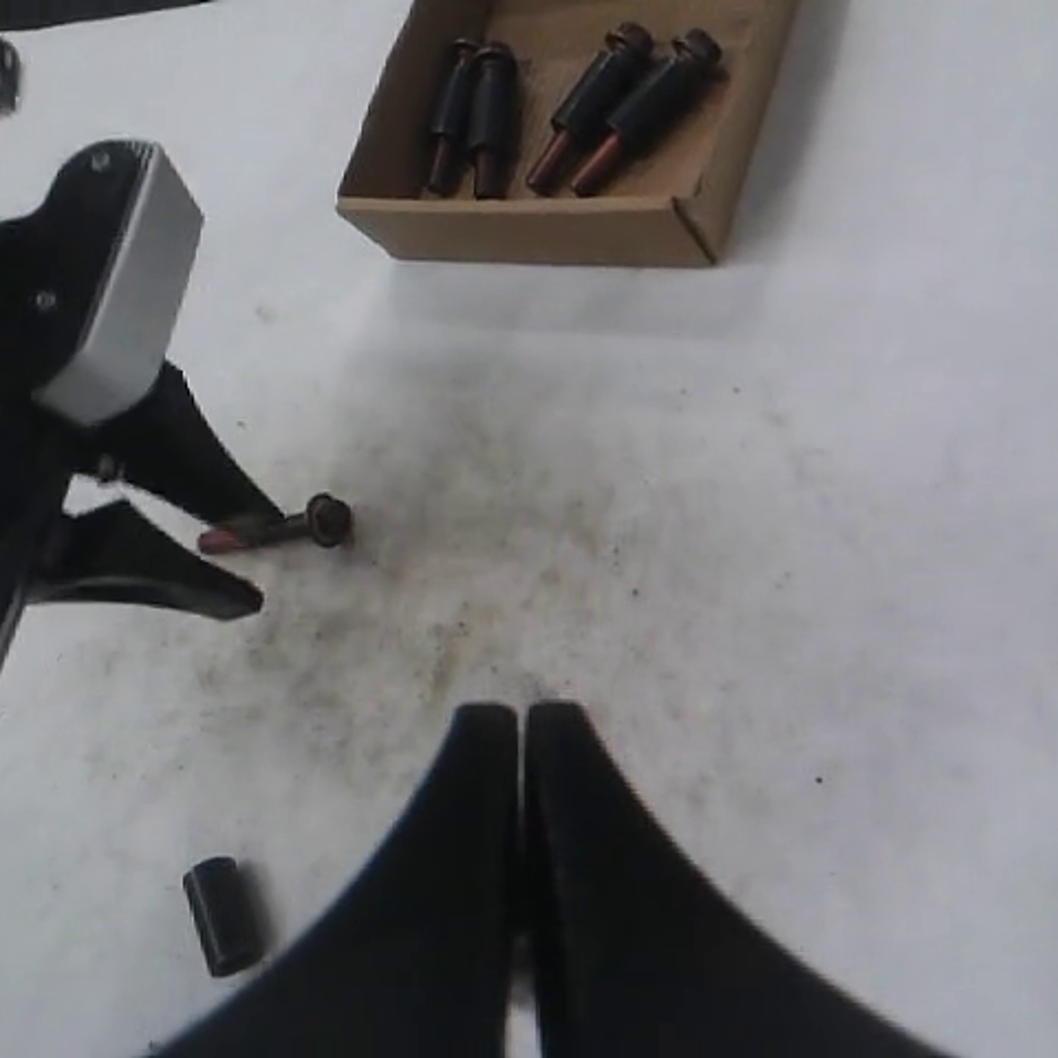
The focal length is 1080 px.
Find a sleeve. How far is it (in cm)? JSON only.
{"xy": [221, 913], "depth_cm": 35.7}
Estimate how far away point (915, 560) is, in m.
0.31
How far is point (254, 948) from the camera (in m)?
0.35
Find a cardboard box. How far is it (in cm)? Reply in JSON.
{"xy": [541, 228], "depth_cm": 38.9}
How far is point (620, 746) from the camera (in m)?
0.33
